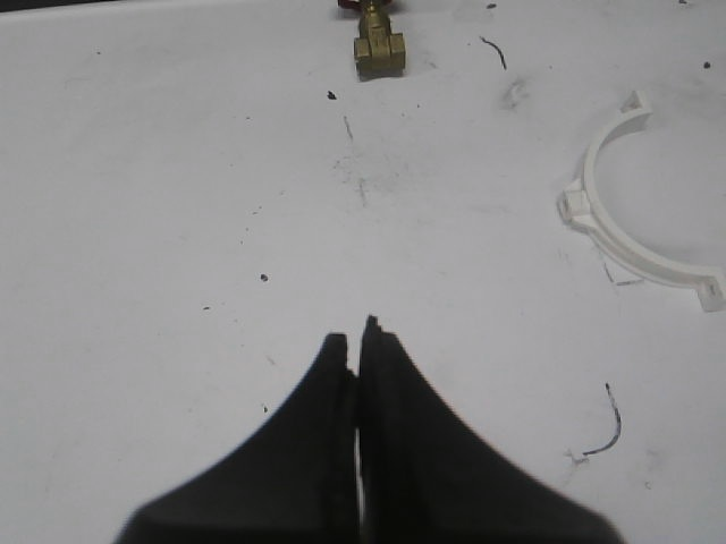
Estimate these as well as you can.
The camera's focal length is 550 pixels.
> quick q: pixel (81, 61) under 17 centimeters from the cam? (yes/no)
no
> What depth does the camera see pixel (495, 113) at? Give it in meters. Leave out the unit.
0.386
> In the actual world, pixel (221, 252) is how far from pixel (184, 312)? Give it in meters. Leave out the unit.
0.042
